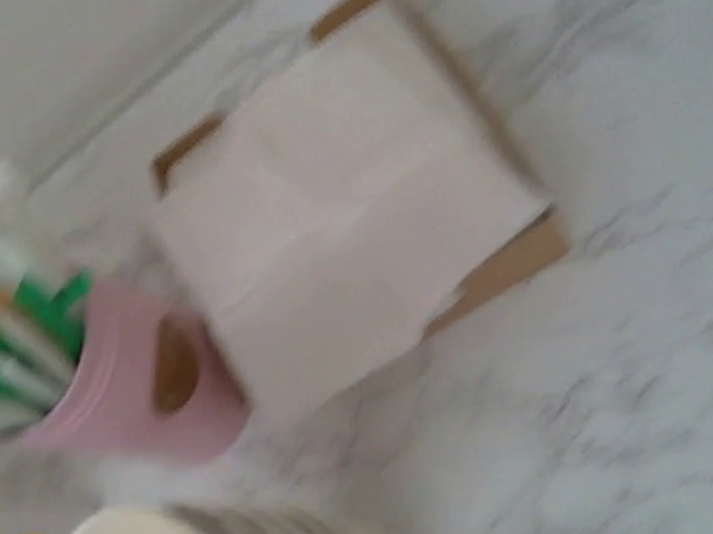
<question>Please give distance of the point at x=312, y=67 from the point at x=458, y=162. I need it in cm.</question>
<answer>About 13.8 centimeters</answer>
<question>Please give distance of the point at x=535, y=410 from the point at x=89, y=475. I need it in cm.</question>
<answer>About 33.1 centimeters</answer>
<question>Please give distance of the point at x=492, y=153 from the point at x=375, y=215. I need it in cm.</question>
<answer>About 7.5 centimeters</answer>
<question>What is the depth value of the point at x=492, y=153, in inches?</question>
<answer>About 15.2 inches</answer>
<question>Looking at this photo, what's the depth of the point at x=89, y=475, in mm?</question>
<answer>About 488 millimeters</answer>
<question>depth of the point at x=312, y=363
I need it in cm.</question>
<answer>About 37.5 centimeters</answer>
